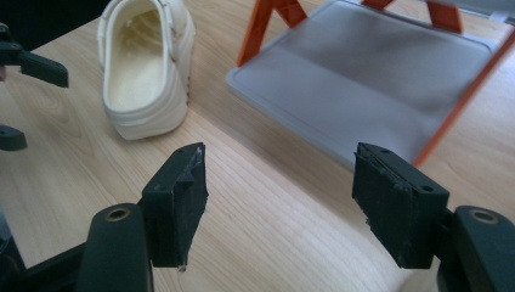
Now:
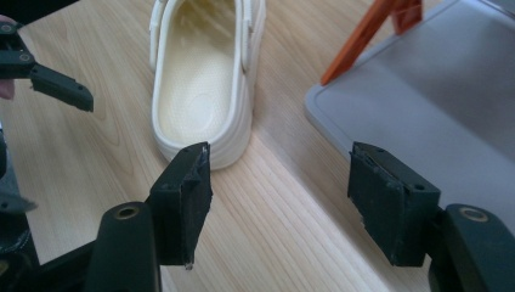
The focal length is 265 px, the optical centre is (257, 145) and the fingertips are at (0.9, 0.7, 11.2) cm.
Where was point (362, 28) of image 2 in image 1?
[253, 20]
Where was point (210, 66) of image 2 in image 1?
[150, 65]
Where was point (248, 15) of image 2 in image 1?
[169, 19]
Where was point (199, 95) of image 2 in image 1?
[143, 85]
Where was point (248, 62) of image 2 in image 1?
[176, 53]
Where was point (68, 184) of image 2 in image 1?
[37, 171]
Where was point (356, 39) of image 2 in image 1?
[251, 28]
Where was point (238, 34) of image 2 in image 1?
[164, 33]
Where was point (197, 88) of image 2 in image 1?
[140, 81]
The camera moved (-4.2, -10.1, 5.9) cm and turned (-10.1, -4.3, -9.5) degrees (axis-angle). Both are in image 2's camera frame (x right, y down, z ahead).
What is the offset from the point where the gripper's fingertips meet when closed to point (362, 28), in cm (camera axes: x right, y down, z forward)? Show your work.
Same point in image 1: (253, 20)
Lens distortion: small
Without the rotation = (253, 20) rotated by (10.1, 4.3, 9.5) degrees = (301, -41)
Shift in y = -41 - 28 = -69 px
Pixels from centre = -41 - 145 = -186 px
Depth = (focal length * move down - pixels from centre * move ahead) / shift = (265 * (-10.1) - (-186) * 5.9) / (-69) = (-2676.5 - (-1097.4)) / (-69) = -1579.1 / (-69) = 22.9 cm
Right of the camera ≈ 9.2 cm
Down from the camera ≈ -10.2 cm
Offset = (right, down, depth) - fingertips = (9.2, -10.2, 22.9) - (0.9, 0.7, 11.2) = (8.3, -10.9, 11.7) cm
Is that point where the fingertips would close? no
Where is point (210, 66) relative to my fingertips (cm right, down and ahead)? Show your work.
Same point in image 1: (150, 65)
Lens distortion: small
Without the rotation = (150, 65) rotated by (10.1, 4.3, 9.5) degrees = (184, -3)
Shift in y = -3 - 66 = -69 px
Pixels from centre = -3 - 145 = -148 px
Depth = (focal length * move down - pixels from centre * move ahead) / shift = (265 * (-10.1) - (-148) * 5.9) / (-69) = (-2676.5 - (-873.2)) / (-69) = -1803.3 / (-69) = 26.1 cm
Right of the camera = (x - centre x) * depth / focal length = (210 - 257) * 26.1 / 265 = -4.6 cm
Down from the camera = (y - centre y) * depth / focal length = (66 - 145) * 26.1 / 265 = -7.8 cm
Offset = (right, down, depth) - fingertips = (-4.6, -7.8, 26.1) - (0.9, 0.7, 11.2) = (-5.5, -8.5, 14.9) cm
Is that point where the fingertips would close? no
